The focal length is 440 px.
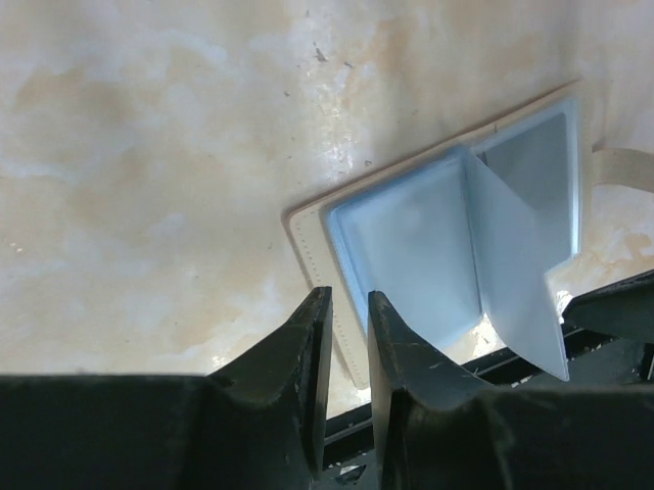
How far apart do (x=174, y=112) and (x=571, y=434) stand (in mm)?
149

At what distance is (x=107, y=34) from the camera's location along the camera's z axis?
0.440 feet

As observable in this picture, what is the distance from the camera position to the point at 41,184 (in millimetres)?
144

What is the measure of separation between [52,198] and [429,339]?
17.5 cm

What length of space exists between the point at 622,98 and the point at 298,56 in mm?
174

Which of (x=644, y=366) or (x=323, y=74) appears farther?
(x=644, y=366)

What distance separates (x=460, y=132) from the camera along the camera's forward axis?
19.2cm

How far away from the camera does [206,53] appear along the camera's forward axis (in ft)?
0.477

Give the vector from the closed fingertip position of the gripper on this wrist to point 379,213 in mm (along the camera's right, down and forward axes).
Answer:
(15, -32, 36)

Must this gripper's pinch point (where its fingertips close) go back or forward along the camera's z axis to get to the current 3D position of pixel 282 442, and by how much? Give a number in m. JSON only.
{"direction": "back", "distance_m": 0.100}

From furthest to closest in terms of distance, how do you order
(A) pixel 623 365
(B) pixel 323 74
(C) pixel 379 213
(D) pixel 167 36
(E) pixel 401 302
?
(A) pixel 623 365 → (E) pixel 401 302 → (C) pixel 379 213 → (B) pixel 323 74 → (D) pixel 167 36

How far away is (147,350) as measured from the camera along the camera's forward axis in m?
0.181

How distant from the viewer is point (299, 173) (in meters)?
0.173

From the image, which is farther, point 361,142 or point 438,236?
point 438,236

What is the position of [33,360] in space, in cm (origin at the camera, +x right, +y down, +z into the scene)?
(-10.8, 4.3, 16.6)

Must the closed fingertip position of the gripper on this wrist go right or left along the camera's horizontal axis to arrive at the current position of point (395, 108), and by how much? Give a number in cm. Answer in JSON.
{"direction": "right", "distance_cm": 2.1}

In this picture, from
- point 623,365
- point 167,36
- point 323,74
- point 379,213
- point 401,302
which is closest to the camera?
point 167,36

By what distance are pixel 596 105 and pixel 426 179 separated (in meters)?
0.106

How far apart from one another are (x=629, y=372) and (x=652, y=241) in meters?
0.118

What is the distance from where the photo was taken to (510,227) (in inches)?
7.25

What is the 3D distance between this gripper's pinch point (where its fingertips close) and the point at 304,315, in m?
0.036

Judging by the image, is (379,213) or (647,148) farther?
(647,148)

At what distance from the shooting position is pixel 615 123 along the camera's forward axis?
0.733 ft

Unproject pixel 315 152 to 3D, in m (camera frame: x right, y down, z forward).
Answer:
(-0.004, -0.036, 0.172)

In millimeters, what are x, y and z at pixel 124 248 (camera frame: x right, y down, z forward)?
(-73, 1, 161)

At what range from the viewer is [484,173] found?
18.3cm

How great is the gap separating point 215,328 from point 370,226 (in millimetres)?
78
